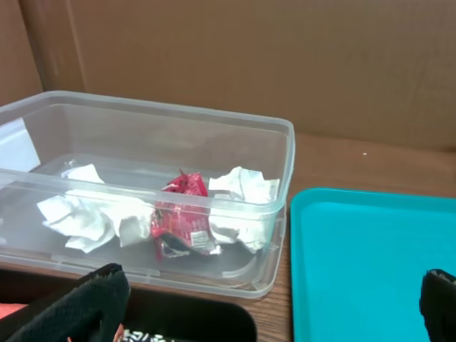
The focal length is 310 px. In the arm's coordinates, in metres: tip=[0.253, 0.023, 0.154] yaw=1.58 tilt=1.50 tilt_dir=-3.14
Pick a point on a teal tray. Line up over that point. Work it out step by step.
Teal tray: at (372, 237)
Where the gripper would land: below the image
Gap right in the image ≈ 0.134 m
Gap up in the image ≈ 0.213 m
Image right, in the arm's axes = (cos(yaw), sin(yaw)) = (cos(1.58), sin(1.58)) = (-0.009, 1.000)
Image up, in the arm's axes = (-sin(yaw), cos(yaw)) = (-1.000, -0.009)
Move = gap right · image right + gap up · image up = 0.134 · (-0.009, 1.000) + 0.213 · (-1.000, -0.009) = (-0.214, 0.132) m
Goal = tip + move = (0.253, 0.023) + (-0.214, 0.132) = (0.039, 0.155) m
Length of the move = √((-0.214)² + 0.132²) = 0.251 m
Lined up before moving (within 0.02 m)? 0.251 ≥ 0.02, so no
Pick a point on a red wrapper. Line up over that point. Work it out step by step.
Red wrapper: at (180, 219)
Where the gripper would land: below the image
Gap right in the image ≈ -0.069 m
Gap up in the image ≈ 0.138 m
Image right, in the arm's axes = (cos(yaw), sin(yaw)) = (cos(1.58), sin(1.58)) = (-0.009, 1.000)
Image up, in the arm's axes = (-sin(yaw), cos(yaw)) = (-1.000, -0.009)
Move = gap right · image right + gap up · image up = -0.069 · (-0.009, 1.000) + 0.138 · (-1.000, -0.009) = (-0.137, -0.070) m
Goal = tip + move = (0.253, 0.023) + (-0.137, -0.070) = (0.116, -0.047) m
Length of the move = √((-0.137)² + (-0.070)²) = 0.154 m
Lined up before moving (within 0.02 m)? 0.154 ≥ 0.02, so no
